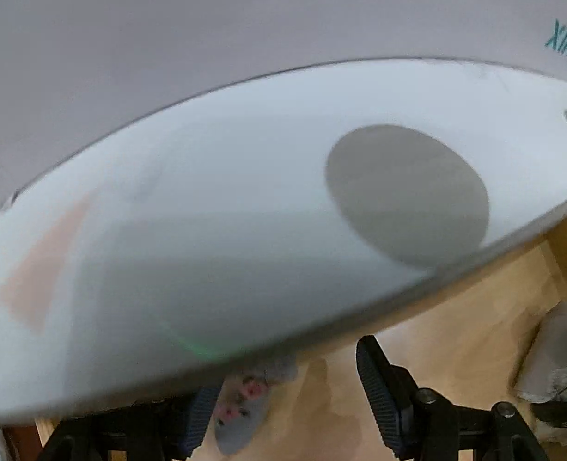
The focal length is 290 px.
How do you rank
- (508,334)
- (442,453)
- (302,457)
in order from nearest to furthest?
(442,453)
(302,457)
(508,334)

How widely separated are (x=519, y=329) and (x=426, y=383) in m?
0.09

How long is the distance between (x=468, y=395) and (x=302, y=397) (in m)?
0.11

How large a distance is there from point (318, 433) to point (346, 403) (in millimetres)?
24

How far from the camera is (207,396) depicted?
0.257 ft

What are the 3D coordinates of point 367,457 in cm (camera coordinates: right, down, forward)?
(4.9, 13.2, 12.2)

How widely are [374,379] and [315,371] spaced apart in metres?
0.07

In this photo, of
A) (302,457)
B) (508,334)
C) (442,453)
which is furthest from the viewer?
(508,334)

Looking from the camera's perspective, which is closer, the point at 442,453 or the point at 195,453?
the point at 442,453

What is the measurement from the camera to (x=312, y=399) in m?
0.14

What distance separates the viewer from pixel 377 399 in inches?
3.03

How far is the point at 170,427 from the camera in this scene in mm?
58

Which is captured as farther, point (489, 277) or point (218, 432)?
point (489, 277)

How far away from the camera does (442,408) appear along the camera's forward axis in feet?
0.19

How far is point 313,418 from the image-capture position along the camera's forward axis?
13.6 centimetres

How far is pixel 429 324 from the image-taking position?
0.509 feet

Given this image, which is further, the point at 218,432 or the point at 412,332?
the point at 412,332

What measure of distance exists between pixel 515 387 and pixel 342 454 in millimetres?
135

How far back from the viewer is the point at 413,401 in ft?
0.21

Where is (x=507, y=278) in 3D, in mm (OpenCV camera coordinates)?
(170, 31, 164)

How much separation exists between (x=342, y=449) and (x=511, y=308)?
156 millimetres

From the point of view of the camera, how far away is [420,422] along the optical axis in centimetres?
5.8

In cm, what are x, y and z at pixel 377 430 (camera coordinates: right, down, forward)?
(5.5, 11.6, 12.9)
